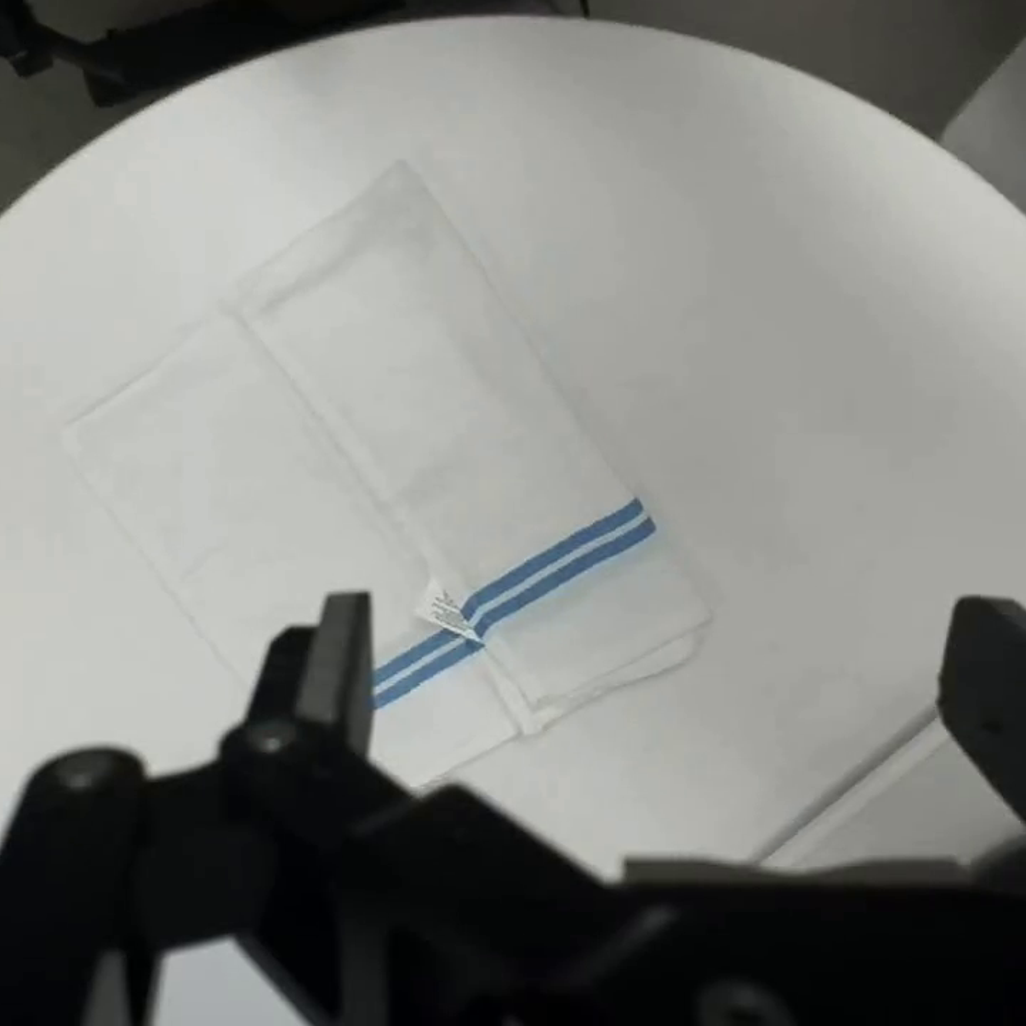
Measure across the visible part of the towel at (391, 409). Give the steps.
True size ~ 33.3 cm
Edges: (282, 253), (592, 697)
Apparent size = sqrt((592 - 282)**2 + (697 - 253)**2) = 542 px
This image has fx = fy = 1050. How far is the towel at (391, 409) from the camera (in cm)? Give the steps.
Depth = focal length * true size / apparent size = 1050 * 33.3 / 542 = 64.5 cm
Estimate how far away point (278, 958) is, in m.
0.113
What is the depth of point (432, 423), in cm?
63.3
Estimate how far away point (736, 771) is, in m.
0.677
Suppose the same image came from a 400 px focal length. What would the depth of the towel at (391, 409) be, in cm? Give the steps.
Depth = focal length * true size / apparent size = 400 * 33.3 / 542 = 24.6 cm
